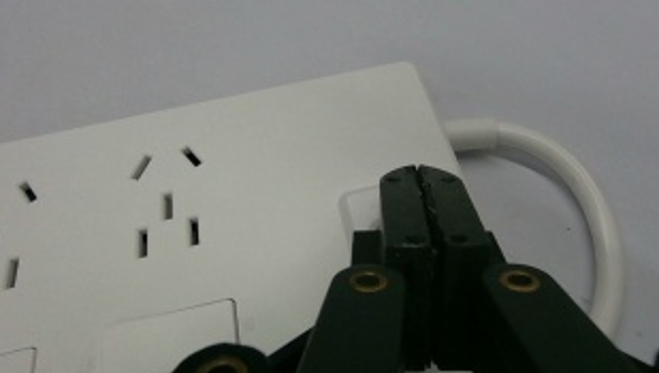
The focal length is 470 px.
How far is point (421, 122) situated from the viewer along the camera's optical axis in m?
0.13

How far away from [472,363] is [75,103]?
0.17m

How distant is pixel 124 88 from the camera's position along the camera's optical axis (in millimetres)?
180

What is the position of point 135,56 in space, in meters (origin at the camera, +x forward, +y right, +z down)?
(0.189, -0.075, -0.051)

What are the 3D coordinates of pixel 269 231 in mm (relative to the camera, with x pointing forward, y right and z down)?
(117, -14, 11)

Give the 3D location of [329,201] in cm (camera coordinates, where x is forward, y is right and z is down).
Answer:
(11.9, 0.0, 0.4)

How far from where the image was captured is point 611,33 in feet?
0.55

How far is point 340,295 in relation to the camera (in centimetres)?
6.8

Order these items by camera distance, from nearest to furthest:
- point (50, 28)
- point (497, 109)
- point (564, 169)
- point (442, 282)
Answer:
point (442, 282) < point (564, 169) < point (497, 109) < point (50, 28)

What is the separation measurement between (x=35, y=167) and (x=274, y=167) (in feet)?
0.22

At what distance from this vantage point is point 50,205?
128mm

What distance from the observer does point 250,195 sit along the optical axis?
0.403 feet

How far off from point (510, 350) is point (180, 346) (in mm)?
73

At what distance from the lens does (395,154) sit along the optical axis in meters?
0.12

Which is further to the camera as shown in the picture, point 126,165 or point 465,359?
point 126,165

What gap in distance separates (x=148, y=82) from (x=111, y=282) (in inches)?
3.61

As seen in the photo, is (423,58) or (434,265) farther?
(423,58)

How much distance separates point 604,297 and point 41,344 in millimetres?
137

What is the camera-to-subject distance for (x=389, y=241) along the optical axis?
0.08 m

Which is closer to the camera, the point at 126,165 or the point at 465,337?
the point at 465,337

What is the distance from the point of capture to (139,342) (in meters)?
0.11

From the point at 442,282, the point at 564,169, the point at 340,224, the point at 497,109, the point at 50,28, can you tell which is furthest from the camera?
the point at 50,28

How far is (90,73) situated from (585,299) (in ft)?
0.62
